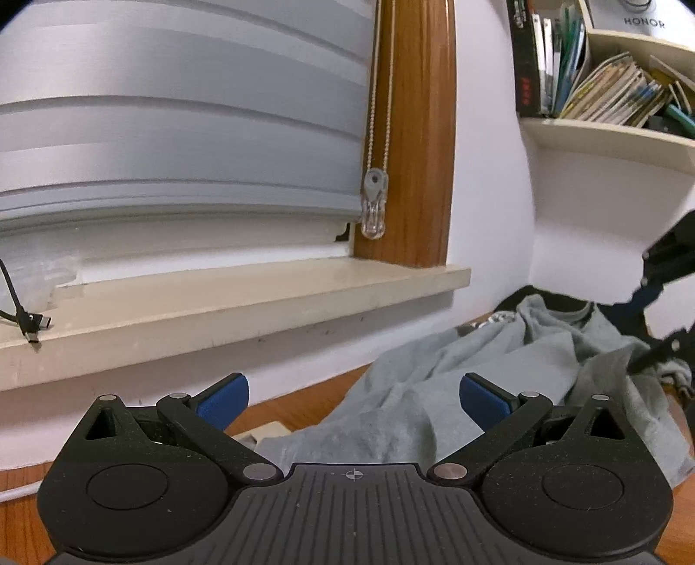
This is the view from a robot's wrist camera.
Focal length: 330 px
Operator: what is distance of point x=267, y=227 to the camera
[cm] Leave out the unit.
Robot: 35.3
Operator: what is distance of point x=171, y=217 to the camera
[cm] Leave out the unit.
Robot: 25.3
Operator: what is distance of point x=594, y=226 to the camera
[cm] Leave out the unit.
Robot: 70.0
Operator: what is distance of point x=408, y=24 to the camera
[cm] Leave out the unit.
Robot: 33.4
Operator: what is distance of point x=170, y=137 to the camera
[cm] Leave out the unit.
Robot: 23.0
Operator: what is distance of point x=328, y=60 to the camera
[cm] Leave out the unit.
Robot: 32.1
